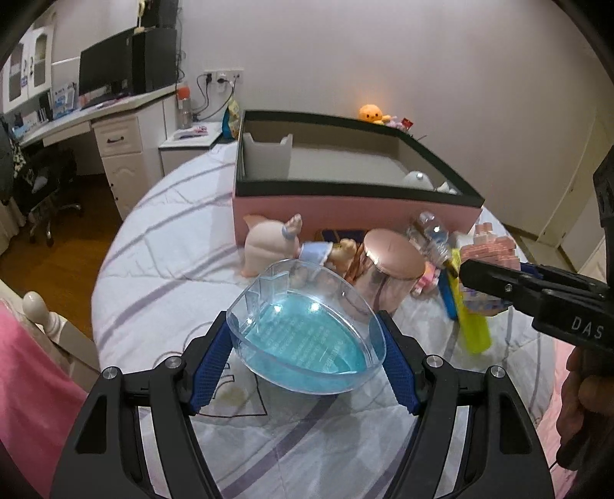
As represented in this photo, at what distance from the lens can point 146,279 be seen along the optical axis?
0.496 ft

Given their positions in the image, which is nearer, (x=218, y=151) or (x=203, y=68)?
(x=218, y=151)

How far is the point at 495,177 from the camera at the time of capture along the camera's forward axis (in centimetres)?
143.8

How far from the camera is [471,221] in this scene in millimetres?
240

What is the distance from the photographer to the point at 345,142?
377mm

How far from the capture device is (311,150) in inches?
13.67

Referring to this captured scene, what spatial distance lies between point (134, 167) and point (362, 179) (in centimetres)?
112.7

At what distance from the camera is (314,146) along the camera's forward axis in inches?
14.22

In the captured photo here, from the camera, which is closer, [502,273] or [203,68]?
[502,273]

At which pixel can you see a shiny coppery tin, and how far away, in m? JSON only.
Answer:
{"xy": [388, 268], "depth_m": 0.129}

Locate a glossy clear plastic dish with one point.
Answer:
(307, 329)

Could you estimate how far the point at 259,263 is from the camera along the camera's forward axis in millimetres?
162

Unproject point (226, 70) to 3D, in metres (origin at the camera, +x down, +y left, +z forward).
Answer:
(-1.047, 0.434, 1.017)

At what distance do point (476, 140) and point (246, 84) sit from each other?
1.636m

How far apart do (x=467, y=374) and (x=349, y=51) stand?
1486 mm

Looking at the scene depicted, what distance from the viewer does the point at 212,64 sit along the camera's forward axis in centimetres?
97.9

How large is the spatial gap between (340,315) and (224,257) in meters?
0.106

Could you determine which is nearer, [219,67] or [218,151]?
[218,151]

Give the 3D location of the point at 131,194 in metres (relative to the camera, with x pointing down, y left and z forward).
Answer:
(-0.312, 0.906, 1.001)
